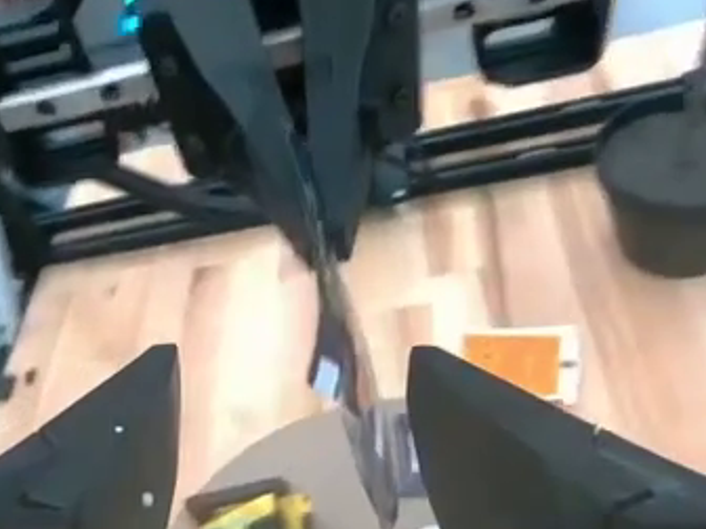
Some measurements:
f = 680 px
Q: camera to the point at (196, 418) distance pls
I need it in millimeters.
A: 563 mm
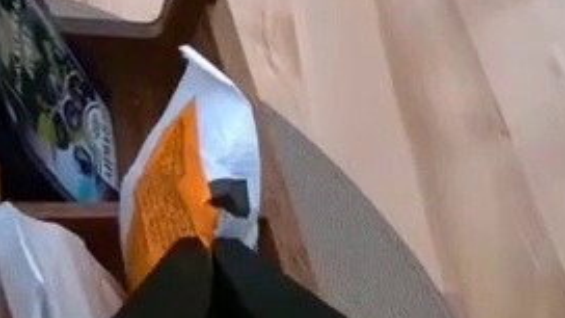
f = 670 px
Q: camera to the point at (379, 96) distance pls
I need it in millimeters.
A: 290 mm
